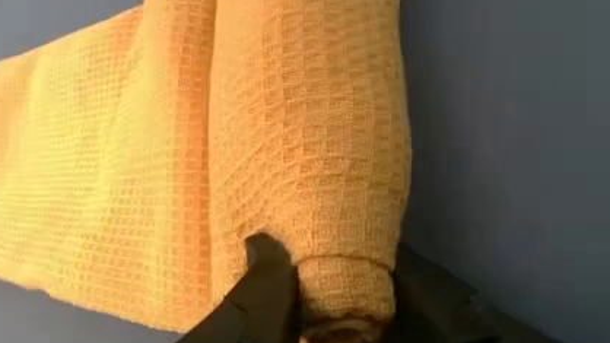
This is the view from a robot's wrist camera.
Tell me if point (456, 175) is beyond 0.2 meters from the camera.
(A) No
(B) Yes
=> (A)
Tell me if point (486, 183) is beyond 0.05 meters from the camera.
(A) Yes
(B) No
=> (A)
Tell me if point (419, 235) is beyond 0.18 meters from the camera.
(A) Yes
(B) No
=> (B)
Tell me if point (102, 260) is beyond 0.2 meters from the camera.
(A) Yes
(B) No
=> (B)
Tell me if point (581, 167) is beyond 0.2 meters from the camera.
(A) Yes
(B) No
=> (B)
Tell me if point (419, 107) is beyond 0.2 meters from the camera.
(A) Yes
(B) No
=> (B)
